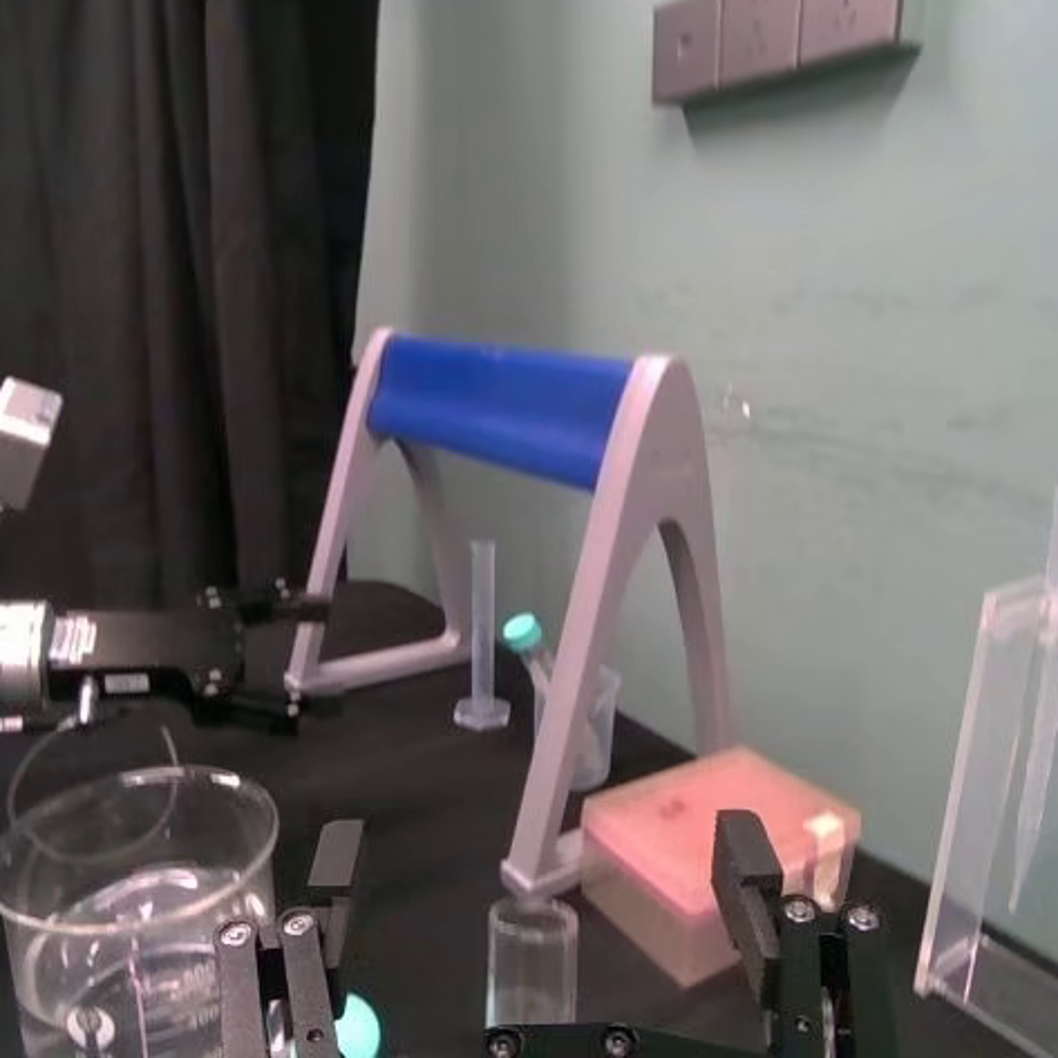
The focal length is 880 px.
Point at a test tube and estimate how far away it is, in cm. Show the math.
Position in the image: (477, 712)
Edge pixels: (482, 542), (482, 730)
Size in the image = 730 - 542 = 188 px
True size ≈ 13.6 cm
Depth = focal length · true size / size in the image = 880 · 13.6 / 188 = 63.7 cm
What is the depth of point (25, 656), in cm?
42.9
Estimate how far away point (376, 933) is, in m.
0.429
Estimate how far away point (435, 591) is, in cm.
137.2
